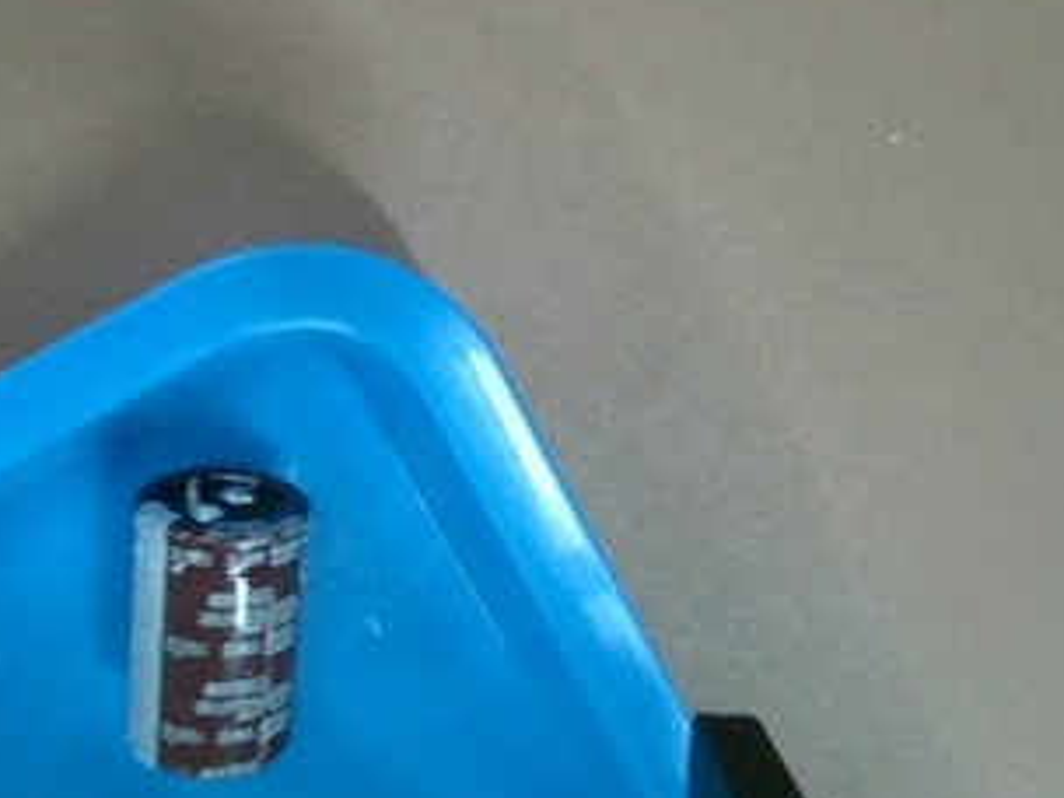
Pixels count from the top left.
> How wide does the capacitor measure? Reply in plain English.
The real width of the capacitor is roughly 0.03 meters.
> Please report the distance between the lens and the capacitor. Reply in plain English.
In camera coordinates, the capacitor has a depth of 0.22 meters.
> Okay, and how long is the capacitor? Reply in plain English.
Along its longest axis, the capacitor measures 0.05 meters.
